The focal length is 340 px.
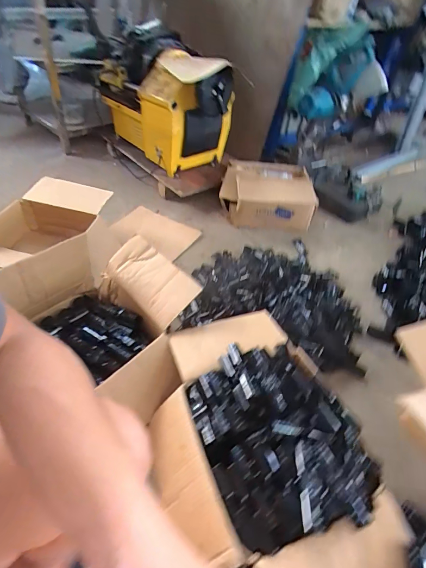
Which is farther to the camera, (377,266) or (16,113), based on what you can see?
(16,113)

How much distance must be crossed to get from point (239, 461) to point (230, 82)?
1305 millimetres

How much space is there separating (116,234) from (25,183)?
1.740 feet

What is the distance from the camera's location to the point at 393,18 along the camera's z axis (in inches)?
61.44

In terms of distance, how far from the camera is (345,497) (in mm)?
546

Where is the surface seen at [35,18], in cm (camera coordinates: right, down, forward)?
(-81.0, -121.1, 153.7)

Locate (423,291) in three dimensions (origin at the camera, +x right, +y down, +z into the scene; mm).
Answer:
(678, 24, 1088)

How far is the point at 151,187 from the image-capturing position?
1510 millimetres

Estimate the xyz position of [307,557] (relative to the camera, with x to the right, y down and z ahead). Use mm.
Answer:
(143, 415, 512)

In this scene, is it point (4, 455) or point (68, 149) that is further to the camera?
point (68, 149)

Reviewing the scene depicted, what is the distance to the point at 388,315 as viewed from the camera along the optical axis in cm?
105.8

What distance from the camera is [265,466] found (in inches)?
22.63

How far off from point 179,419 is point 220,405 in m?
0.086

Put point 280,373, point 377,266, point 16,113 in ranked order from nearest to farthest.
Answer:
point 280,373
point 377,266
point 16,113

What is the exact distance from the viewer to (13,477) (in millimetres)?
270

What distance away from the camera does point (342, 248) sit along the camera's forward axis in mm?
1328

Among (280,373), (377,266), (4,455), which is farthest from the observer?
(377,266)

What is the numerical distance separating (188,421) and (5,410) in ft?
1.379

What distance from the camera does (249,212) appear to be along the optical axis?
131.1cm

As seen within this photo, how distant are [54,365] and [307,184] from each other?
1210 mm

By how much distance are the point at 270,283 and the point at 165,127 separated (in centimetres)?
74.3

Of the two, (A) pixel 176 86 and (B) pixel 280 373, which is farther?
(A) pixel 176 86

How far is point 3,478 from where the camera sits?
283mm
